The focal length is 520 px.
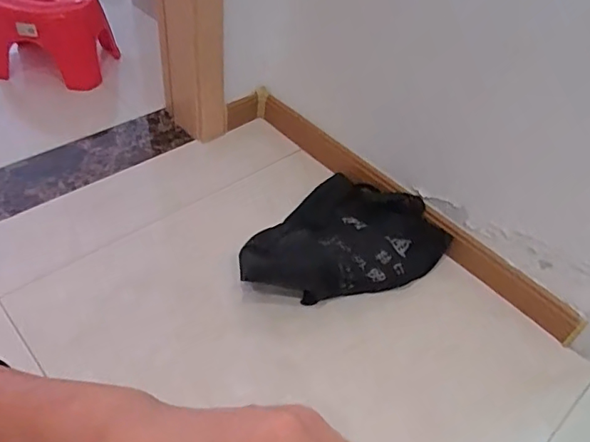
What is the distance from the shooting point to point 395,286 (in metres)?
1.024

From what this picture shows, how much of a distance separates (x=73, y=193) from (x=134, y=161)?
0.181 meters

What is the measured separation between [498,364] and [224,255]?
21.36 inches

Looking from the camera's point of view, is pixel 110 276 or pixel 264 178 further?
pixel 264 178

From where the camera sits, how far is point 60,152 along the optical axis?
124.2cm

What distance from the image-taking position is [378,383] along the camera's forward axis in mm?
905

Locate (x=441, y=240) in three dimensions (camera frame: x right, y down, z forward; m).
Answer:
(0.297, 0.040, 1.053)

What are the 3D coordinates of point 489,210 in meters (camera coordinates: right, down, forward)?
(0.399, -0.021, 1.065)

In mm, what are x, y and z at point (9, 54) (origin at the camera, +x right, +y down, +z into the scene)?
(-807, -471, 1467)

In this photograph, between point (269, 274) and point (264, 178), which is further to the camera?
point (264, 178)

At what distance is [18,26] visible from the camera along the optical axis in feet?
4.421

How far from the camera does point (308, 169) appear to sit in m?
1.238

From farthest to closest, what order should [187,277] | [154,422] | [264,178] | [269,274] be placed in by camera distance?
[264,178], [187,277], [269,274], [154,422]

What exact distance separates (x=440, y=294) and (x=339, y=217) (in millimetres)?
251

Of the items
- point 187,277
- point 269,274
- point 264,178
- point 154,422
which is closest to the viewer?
point 154,422

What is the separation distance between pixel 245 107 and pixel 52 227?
0.560 m

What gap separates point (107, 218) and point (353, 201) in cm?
51.3

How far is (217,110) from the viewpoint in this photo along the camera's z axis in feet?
4.445

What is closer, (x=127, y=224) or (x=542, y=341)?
(x=542, y=341)

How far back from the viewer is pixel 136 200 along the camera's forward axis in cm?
111.5

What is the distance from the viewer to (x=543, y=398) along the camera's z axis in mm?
878

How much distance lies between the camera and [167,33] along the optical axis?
1.229 metres

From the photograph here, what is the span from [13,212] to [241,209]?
478 millimetres
